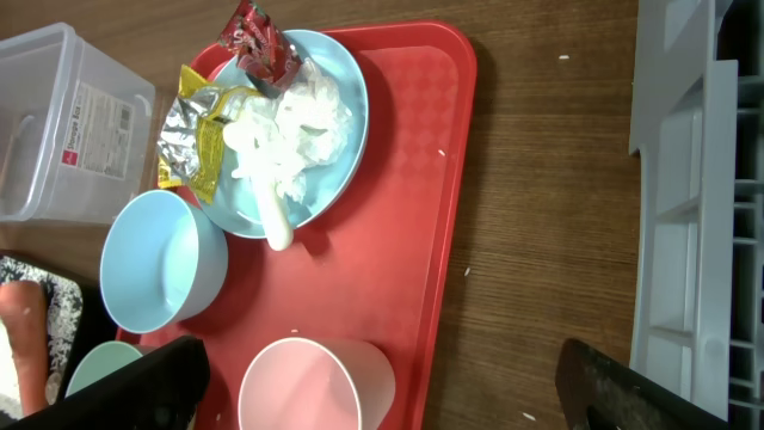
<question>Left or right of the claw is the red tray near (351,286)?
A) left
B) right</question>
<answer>A</answer>
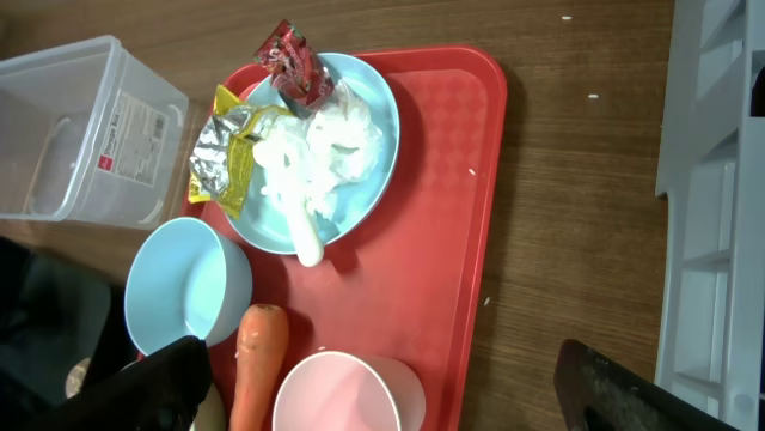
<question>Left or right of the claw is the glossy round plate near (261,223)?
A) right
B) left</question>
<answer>B</answer>
